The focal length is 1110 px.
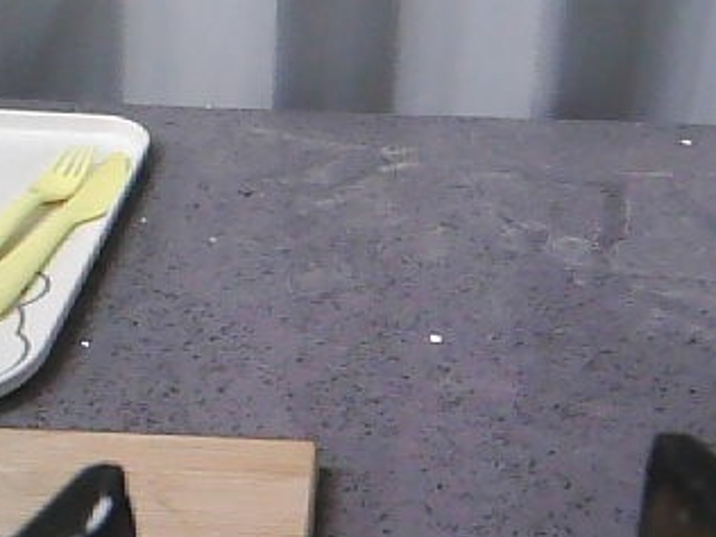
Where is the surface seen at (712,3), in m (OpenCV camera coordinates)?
(0.218, -0.163, 0.681)

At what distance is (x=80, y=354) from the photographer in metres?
0.48

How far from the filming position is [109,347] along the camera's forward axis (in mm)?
489

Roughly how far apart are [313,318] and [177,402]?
8.2 cm

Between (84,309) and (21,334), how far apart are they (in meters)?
0.03

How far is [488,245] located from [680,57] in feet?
0.73

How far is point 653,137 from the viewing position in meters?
0.69

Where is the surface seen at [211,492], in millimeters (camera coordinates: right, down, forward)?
(-50, 77, 390)

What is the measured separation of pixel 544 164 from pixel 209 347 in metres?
0.26

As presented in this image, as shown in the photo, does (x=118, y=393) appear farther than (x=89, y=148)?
No

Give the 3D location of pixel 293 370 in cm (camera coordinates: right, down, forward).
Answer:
(-2.8, 4.3, 47.8)

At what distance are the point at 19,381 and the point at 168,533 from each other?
0.389ft

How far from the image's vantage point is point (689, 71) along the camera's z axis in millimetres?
704

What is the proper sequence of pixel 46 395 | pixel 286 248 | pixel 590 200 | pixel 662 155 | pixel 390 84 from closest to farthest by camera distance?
pixel 46 395, pixel 286 248, pixel 590 200, pixel 662 155, pixel 390 84

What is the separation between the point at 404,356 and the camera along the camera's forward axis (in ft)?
1.61

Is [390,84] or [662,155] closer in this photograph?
[662,155]

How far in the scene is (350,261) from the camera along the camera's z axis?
556 mm

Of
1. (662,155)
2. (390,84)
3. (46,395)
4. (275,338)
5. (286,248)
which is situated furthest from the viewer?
(390,84)

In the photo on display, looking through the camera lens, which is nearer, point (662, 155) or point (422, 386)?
point (422, 386)

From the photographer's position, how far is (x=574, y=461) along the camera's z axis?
0.43 metres

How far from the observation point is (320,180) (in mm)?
632

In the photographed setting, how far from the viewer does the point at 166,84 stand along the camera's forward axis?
742mm

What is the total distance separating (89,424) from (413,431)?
12.8 cm
